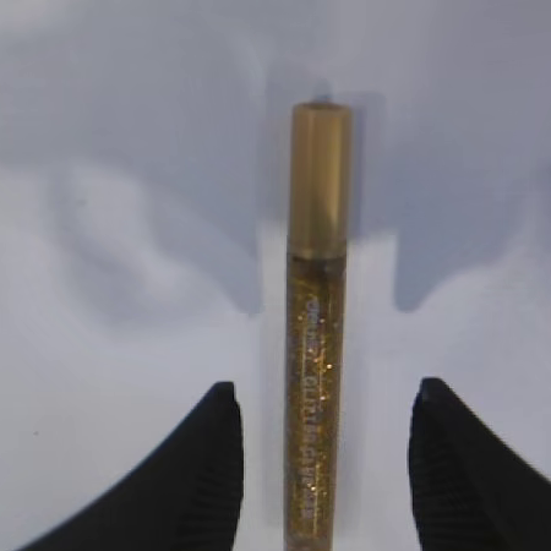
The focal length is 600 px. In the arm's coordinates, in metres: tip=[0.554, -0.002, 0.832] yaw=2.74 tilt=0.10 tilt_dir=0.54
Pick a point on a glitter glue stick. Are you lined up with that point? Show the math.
Glitter glue stick: at (316, 332)
Spot straight below the gripper: (328, 328)
Offset right in the image ≈ -0.003 m
Offset up in the image ≈ 0.000 m
Image right, in the arm's axes = (cos(yaw), sin(yaw)) = (cos(2.74), sin(2.74)) = (-0.920, 0.391)
Image up, in the arm's axes = (-sin(yaw), cos(yaw)) = (-0.391, -0.920)
Move = offset right · image right + offset up · image up = -0.003 · (-0.920, 0.391) + 0.000 · (-0.391, -0.920) = (0.003, -0.001) m
Target = tip + move = (0.554, -0.002) + (0.003, -0.001) = (0.557, -0.003) m
Length of the move = √(0.003² + (-0.001)²) = 0.003 m
Lined up (within 0.02 m)? 0.003 < 0.02, so yes
